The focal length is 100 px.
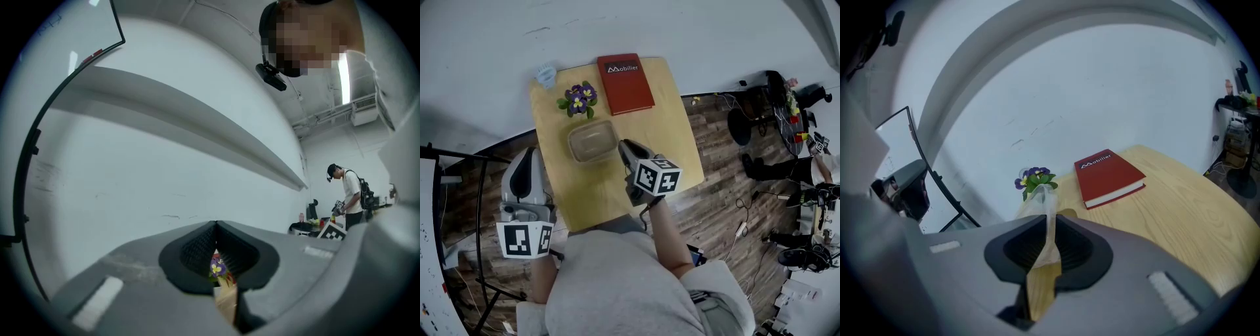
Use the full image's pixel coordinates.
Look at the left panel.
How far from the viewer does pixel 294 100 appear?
1.477 meters

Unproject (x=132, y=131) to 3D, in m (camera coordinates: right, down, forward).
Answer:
(-0.348, -0.165, 0.343)

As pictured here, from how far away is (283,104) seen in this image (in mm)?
1653

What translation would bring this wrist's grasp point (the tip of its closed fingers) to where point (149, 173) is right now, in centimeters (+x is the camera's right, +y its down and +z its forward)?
(-26.5, -4.0, 25.1)

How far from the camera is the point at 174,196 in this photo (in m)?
0.400

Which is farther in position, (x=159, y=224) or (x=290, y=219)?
(x=290, y=219)

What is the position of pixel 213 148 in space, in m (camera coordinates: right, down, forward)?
(0.006, -0.130, 0.587)

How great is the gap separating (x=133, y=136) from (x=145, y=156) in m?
0.113

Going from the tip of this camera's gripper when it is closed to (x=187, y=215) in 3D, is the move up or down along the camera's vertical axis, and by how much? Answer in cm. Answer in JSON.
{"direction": "down", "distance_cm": 15.4}

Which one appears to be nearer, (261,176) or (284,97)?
(261,176)

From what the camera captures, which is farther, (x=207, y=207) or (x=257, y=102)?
(x=257, y=102)

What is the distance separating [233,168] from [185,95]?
0.494m

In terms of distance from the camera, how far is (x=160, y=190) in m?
0.373

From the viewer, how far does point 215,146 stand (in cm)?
59.4

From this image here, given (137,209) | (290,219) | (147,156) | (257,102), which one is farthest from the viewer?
(290,219)

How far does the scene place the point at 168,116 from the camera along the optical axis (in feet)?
1.499

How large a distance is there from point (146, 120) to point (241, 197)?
27.89 inches

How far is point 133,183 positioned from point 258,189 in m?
0.842

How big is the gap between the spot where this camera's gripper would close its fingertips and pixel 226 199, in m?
0.474

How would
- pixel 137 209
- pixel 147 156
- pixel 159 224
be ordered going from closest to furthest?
pixel 137 209
pixel 159 224
pixel 147 156

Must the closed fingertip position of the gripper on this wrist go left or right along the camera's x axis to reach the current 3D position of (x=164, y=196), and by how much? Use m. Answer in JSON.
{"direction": "left", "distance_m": 0.207}

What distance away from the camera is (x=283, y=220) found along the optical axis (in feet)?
3.356

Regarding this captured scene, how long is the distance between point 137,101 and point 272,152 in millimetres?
965

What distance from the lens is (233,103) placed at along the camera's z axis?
0.545 metres

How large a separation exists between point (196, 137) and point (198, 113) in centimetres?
13.2

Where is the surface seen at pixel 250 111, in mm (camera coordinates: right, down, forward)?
(284, -441, 657)

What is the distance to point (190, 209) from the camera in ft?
1.405
